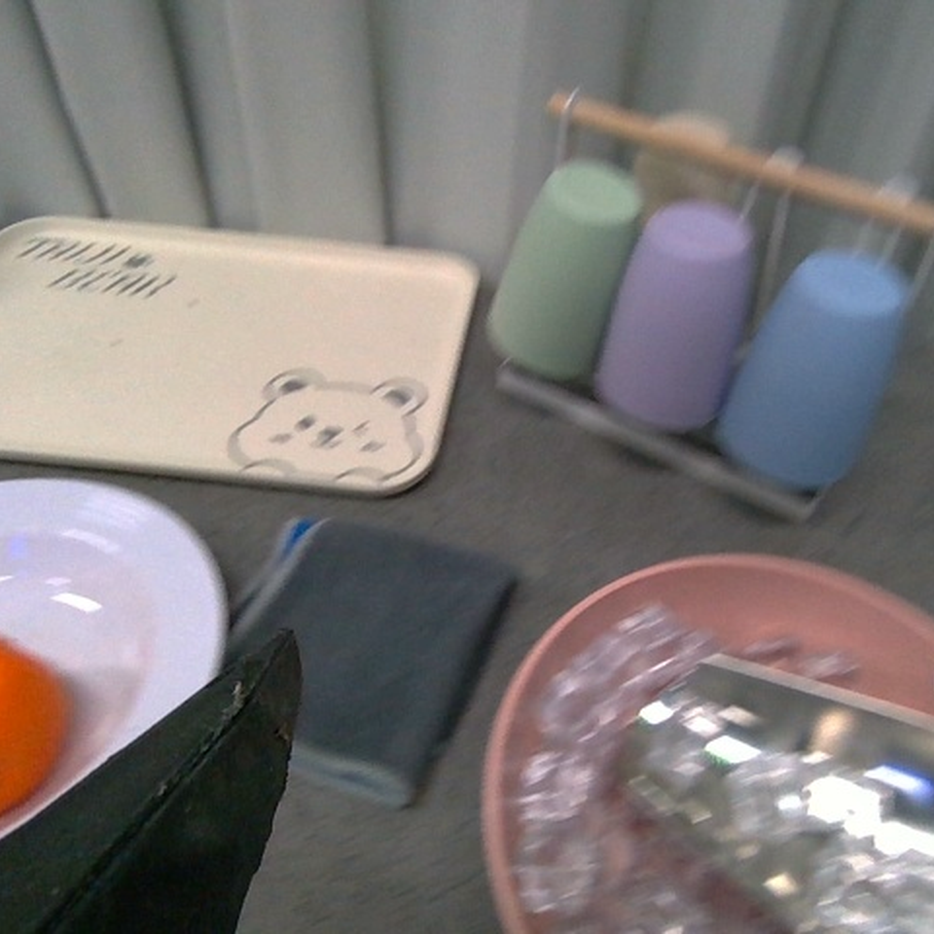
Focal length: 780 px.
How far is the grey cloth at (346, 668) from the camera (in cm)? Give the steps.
True span ≈ 12.6 cm
Edges: (305, 772), (400, 534)
Span in pixels = √((400 − 305)² + (772 − 534)²) = 256 px
Depth = focal length × true span / span in pixels = 780 × 12.6 / 256 = 38.4 cm
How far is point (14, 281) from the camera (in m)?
0.586
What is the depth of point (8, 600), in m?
0.385
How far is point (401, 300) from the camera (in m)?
0.610
